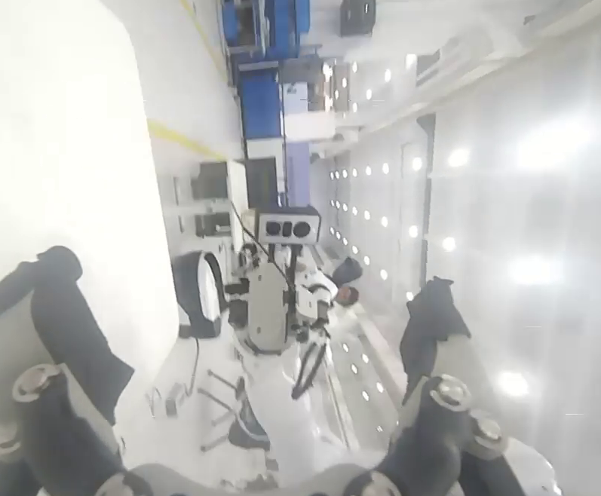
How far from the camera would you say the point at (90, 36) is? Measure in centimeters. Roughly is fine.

~45 centimeters.

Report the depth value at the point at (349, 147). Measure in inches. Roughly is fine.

~282 inches.

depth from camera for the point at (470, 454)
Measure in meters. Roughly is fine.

~0.08 meters.

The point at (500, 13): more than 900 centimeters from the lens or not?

No.

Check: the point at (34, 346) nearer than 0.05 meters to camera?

No.

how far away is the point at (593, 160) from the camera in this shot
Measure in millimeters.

~3968 millimeters.

